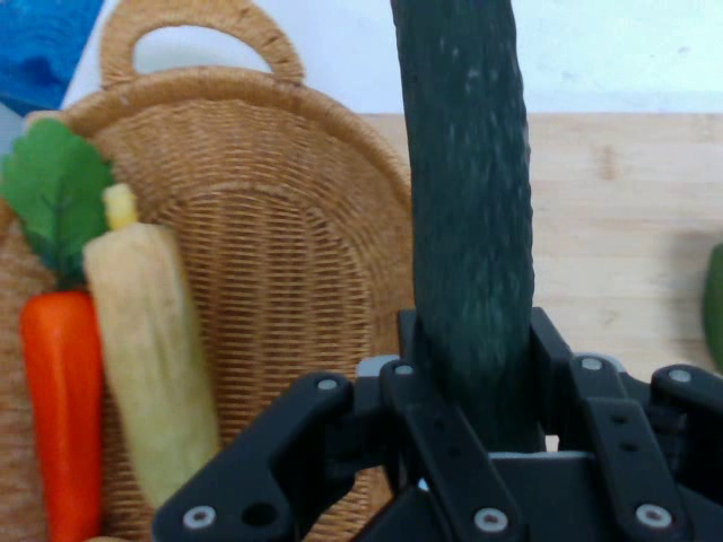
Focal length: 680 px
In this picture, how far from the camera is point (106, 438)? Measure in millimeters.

404 millimeters

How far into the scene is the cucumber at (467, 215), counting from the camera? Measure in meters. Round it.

0.16 meters

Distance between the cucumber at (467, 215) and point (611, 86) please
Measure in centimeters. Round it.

33 centimeters

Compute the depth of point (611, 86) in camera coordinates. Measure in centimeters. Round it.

44 centimeters

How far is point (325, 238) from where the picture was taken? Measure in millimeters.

423 millimeters

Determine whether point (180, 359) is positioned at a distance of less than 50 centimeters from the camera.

Yes

